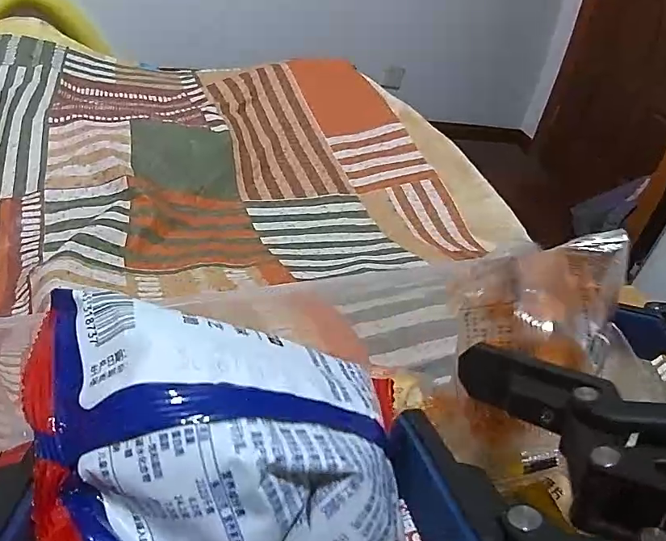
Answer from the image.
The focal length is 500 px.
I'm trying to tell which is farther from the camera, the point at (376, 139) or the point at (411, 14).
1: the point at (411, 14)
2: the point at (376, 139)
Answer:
1
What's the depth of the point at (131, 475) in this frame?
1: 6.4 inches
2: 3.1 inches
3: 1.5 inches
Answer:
2
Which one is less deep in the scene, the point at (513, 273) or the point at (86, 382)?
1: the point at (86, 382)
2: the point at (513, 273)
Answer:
1
